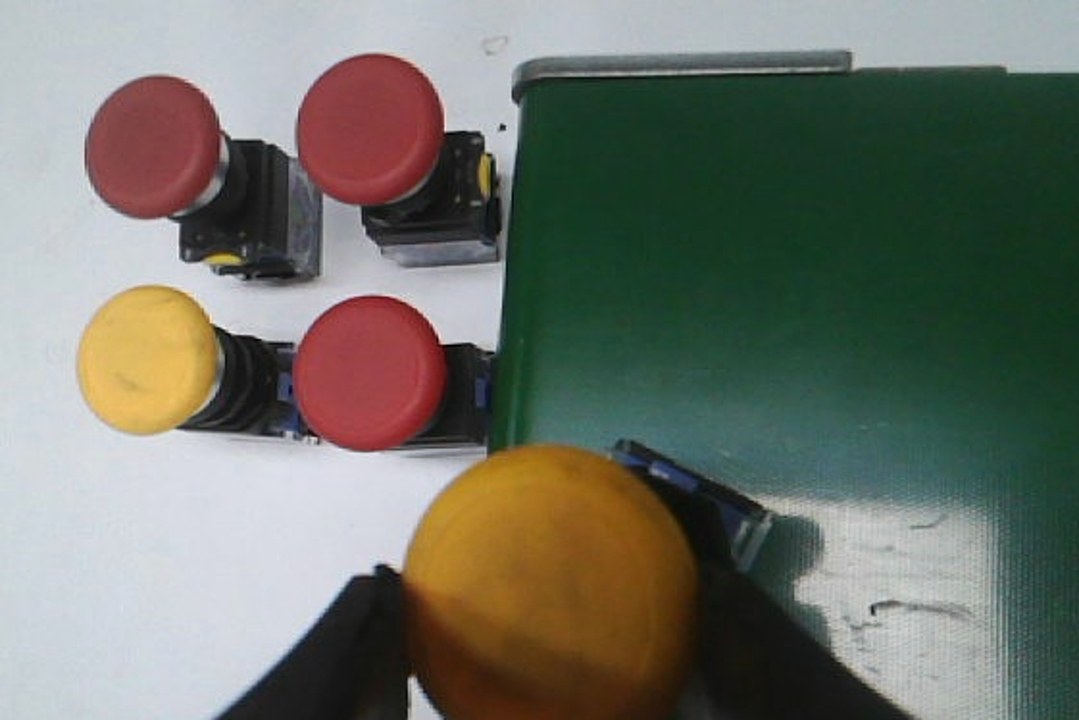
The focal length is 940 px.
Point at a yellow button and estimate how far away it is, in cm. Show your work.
Position in the image: (549, 576)
Edge pixels: (408, 607), (695, 607)
Size in pixels = 695 - 408 = 287 px
Physical size: about 3.6 cm
Depth = focal length * physical size / size in pixels = 940 * 3.6 / 287 = 11.8 cm
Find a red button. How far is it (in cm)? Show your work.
Position in the image: (370, 129)
Edge pixels: (370, 54), (370, 205)
Size in pixels = 205 - 54 = 151 px
Physical size: about 3.8 cm
Depth = focal length * physical size / size in pixels = 940 * 3.8 / 151 = 23.7 cm
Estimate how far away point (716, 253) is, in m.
0.22
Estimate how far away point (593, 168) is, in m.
0.23
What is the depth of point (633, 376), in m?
0.22
